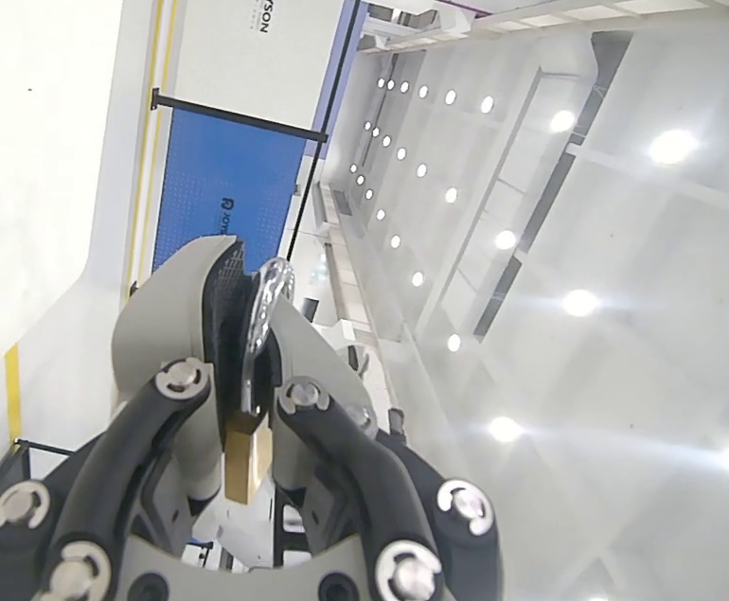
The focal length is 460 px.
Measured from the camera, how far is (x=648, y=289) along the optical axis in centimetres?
654.2

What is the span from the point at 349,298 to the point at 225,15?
7.244m

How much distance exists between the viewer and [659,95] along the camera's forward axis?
6638mm

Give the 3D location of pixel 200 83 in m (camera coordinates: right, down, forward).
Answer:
(-1.071, -1.459, 2.816)

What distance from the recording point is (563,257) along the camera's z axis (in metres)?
7.568

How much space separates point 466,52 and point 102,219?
9.247 meters

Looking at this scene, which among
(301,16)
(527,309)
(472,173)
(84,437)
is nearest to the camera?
(301,16)

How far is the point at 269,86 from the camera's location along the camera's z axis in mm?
2871

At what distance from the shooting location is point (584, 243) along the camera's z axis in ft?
24.086

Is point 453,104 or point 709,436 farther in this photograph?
point 453,104

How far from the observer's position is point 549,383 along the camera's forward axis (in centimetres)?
750.4

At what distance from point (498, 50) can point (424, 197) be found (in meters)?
3.016

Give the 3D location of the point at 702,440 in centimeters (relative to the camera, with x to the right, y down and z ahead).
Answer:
(378.6, 158.0, 588.5)

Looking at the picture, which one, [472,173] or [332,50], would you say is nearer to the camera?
[332,50]

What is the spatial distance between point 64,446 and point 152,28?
8.828ft

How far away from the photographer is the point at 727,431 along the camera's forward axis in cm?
569.4

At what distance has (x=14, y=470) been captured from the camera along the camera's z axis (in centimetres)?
175.7

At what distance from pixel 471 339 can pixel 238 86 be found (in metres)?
6.876

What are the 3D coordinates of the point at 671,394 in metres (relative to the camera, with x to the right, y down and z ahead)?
(3.612, 1.111, 6.188)

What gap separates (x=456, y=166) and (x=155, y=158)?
755.6 centimetres

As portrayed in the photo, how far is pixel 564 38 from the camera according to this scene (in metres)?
7.903

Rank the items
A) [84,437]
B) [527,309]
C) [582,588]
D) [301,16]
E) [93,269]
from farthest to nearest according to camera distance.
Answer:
[527,309]
[582,588]
[84,437]
[301,16]
[93,269]

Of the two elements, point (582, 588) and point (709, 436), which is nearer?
point (709, 436)
